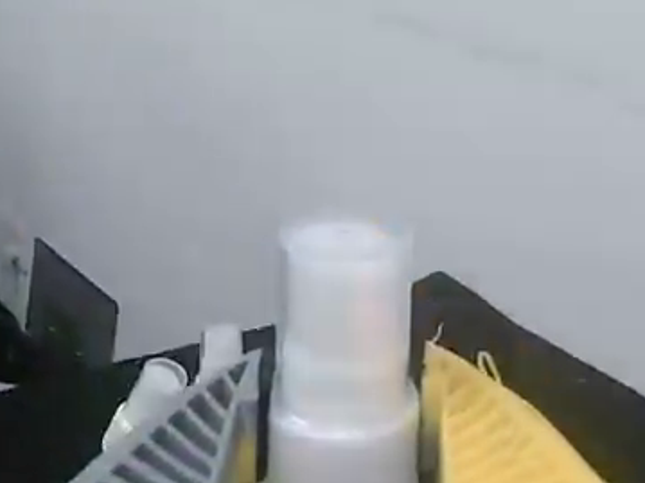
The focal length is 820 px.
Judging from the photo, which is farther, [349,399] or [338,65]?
[338,65]

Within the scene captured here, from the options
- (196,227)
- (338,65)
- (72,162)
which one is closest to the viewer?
(338,65)

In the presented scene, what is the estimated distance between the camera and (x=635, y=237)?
2.313 ft

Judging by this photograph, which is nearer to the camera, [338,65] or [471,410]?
[471,410]

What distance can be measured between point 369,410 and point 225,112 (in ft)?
3.474

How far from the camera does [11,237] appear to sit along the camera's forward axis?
1807 millimetres

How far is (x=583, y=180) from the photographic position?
738mm

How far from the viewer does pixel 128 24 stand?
51.32 inches

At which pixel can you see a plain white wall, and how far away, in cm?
[583,29], 72.0 cm

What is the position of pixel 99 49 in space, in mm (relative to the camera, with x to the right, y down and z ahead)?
(-368, -319, 1384)

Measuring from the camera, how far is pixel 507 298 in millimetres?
816

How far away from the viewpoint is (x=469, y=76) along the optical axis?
821 millimetres

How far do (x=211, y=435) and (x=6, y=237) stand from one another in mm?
1846

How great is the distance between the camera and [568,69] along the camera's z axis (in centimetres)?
73.4

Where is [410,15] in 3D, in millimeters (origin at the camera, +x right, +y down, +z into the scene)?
(94, -243, 871)

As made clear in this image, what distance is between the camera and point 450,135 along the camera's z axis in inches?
33.46

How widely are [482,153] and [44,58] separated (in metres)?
1.014

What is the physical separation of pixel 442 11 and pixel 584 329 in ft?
1.159
